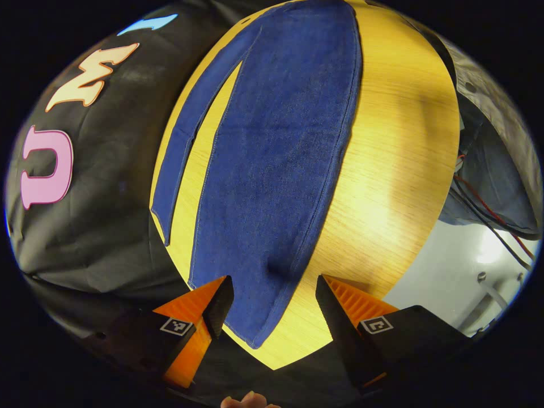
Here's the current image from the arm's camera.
[request] Which sits further from the lens, the wooden table at [398, 170] or the jeans at [273, 170]?
[reply] the jeans
[request] how far away is the point at [389, 286] from the camera in this shot
[reply] about 9.7 cm
[request] Any idea how far the jeans at [273, 170] is from the wooden table at [398, 170]?
[reply] about 11.0 cm
